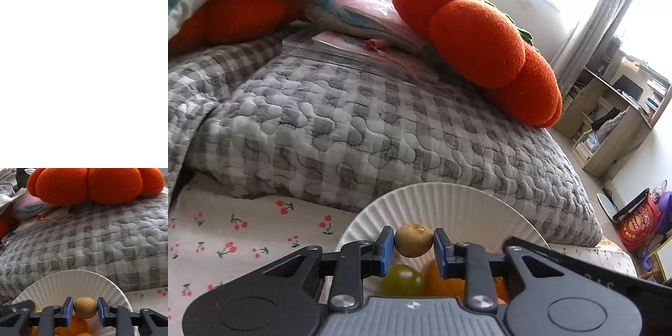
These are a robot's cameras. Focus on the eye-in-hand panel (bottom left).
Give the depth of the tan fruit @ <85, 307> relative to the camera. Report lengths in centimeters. Around 12.3 cm.
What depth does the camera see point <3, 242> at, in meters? Around 0.368 m.
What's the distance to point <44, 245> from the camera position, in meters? Around 0.268 m.
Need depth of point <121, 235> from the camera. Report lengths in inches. Around 8.1 in.
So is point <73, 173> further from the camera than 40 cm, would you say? No.
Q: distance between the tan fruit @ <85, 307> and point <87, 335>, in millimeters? Around 36 mm.
